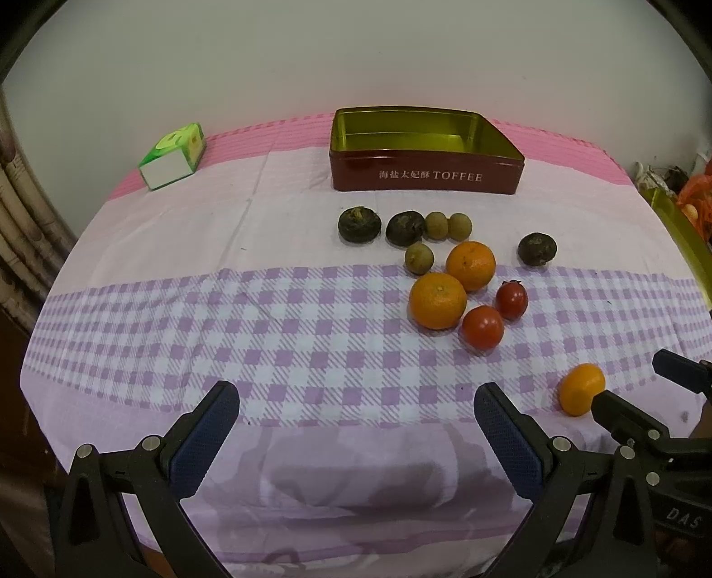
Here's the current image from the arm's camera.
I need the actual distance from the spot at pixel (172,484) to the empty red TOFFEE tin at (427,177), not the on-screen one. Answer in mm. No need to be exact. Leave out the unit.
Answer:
328
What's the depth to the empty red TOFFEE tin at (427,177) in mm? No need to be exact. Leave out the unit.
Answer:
292
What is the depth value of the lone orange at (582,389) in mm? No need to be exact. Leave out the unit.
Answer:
137
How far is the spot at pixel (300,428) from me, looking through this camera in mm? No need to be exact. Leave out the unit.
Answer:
164
